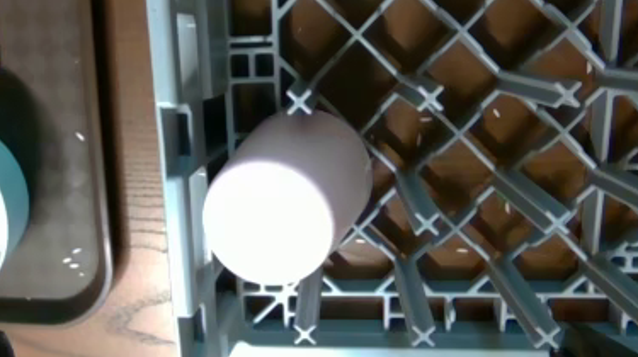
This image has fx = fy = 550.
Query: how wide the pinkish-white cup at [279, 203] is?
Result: 5.8 centimetres
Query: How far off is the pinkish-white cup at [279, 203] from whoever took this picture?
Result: 22.6 centimetres
